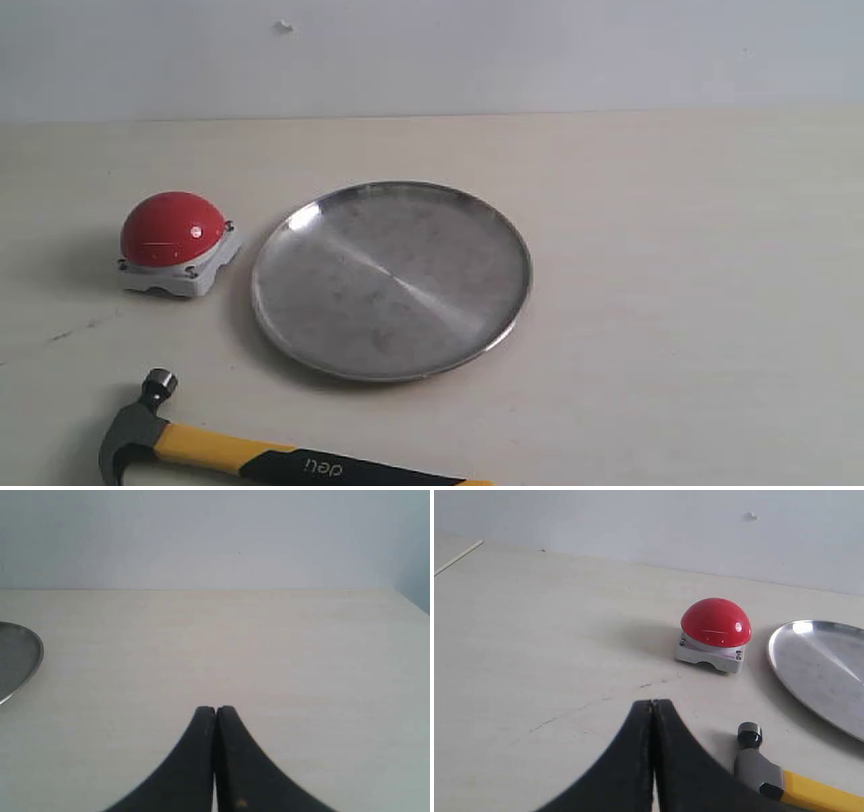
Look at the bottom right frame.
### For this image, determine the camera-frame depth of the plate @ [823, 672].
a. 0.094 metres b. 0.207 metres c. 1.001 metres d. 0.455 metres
d. 0.455 metres

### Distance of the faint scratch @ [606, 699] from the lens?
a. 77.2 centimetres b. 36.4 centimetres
b. 36.4 centimetres

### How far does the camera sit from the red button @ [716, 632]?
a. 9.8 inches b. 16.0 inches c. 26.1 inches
b. 16.0 inches

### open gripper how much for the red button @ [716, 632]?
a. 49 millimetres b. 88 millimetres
b. 88 millimetres

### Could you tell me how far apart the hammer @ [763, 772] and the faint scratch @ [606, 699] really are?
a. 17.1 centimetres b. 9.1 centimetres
a. 17.1 centimetres

